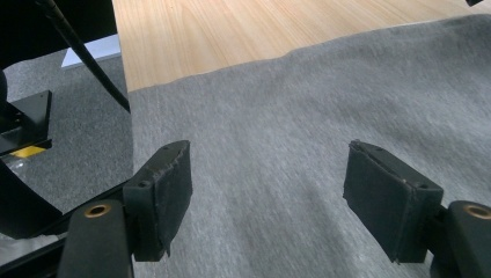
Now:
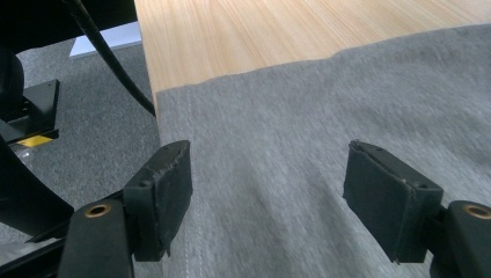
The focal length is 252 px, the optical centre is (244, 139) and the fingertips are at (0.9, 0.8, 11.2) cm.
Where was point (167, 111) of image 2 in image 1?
[138, 108]
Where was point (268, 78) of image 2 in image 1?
[227, 76]
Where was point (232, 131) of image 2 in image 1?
[195, 123]
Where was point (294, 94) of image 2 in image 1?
[249, 89]
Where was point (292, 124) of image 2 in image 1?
[246, 115]
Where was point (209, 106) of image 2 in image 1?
[176, 102]
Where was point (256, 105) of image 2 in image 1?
[216, 100]
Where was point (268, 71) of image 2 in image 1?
[227, 70]
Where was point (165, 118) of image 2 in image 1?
[136, 114]
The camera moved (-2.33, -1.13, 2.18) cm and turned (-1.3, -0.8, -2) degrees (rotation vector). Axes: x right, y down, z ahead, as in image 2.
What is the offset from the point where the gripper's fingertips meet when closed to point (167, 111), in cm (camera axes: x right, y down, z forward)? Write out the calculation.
Match in image 1: (138, 108)
Lens distortion: small
Without the rotation = (138, 108) rotated by (1.3, 0.8, 2) degrees = (143, 99)
Disparity in x = 143 - 167 = -24 px
Pixels from centre = 143 - 244 = -101 px
Depth = (focal length * move right - pixels from centre * move ahead) / disparity = (252 * (-2.33) - (-101) * 2.18) / (-24) = (-587.16 - (-220.18)) / (-24) = -366.98 / (-24) = 15.3 cm
Right of the camera = (x - centre x) * depth / focal length = (167 - 244) * 15.3 / 252 = -4.7 cm
Down from the camera = (y - centre y) * depth / focal length = (111 - 139) * 15.3 / 252 = -1.7 cm
Offset = (right, down, depth) - fingertips = (-4.7, -1.7, 15.3) - (0.9, 0.8, 11.2) = (-5.6, -2.5, 4.1) cm
Between the fingers? no
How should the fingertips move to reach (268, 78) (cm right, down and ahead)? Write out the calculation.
Match in image 1: (227, 76)
Lens distortion: small
Without the rotation = (227, 76) rotated by (1.3, 0.8, 2) degrees = (233, 69)
Disparity in x = 233 - 268 = -35 px
Pixels from centre = 233 - 244 = -11 px
Depth = (focal length * move right - pixels from centre * move ahead) / disparity = (252 * (-2.33) - (-11) * 2.18) / (-35) = (-587.16 - (-23.98)) / (-35) = -563.18 / (-35) = 16.1 cm
Right of the camera = (x - centre x) * depth / focal length = (268 - 244) * 16.1 / 252 = 1.5 cm
Down from the camera = (y - centre y) * depth / focal length = (78 - 139) * 16.1 / 252 = -3.9 cm
Offset = (right, down, depth) - fingertips = (1.5, -3.9, 16.1) - (0.9, 0.8, 11.2) = (0.6, -4.7, 4.9) cm
Between the fingers? no
